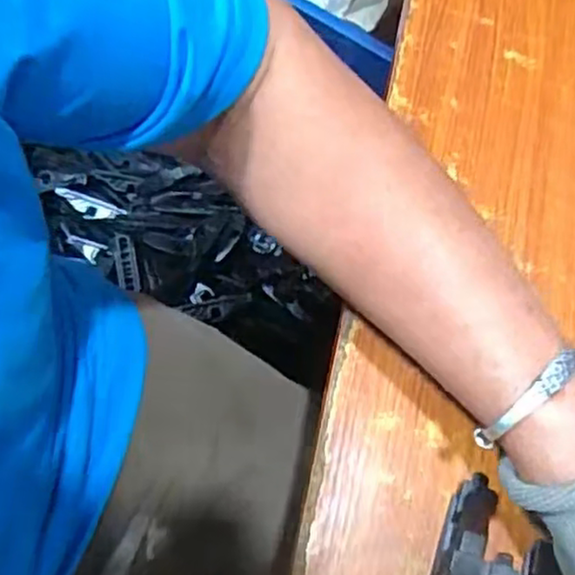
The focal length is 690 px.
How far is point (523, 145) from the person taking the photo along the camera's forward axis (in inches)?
15.46

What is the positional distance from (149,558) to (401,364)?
20.6cm

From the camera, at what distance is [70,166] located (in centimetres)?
74.4

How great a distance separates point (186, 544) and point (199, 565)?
0.016 meters

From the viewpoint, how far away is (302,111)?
0.272 metres

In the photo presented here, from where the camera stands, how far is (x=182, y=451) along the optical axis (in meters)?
0.438

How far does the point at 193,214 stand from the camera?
0.706 m

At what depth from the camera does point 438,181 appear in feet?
0.934

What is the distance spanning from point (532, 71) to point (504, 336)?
21.3 cm

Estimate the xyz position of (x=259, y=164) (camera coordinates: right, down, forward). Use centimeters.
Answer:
(-1.1, -5.1, 28.8)

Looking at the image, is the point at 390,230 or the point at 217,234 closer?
the point at 390,230

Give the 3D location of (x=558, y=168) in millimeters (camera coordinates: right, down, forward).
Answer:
(156, -68, 389)

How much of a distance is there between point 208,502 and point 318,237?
0.217 m

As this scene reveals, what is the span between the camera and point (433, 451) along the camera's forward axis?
33.1cm

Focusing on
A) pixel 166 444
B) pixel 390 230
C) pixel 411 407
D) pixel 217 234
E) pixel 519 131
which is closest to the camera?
pixel 390 230

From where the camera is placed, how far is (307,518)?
31.9cm

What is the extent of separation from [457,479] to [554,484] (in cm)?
7.3

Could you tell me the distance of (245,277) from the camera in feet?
2.263

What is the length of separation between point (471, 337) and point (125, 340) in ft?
0.850

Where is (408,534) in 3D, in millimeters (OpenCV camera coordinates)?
(57, 116, 318)

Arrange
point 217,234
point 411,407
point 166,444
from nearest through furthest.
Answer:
point 411,407 < point 166,444 < point 217,234

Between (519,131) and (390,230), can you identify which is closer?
(390,230)

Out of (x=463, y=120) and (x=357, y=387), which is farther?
(x=463, y=120)
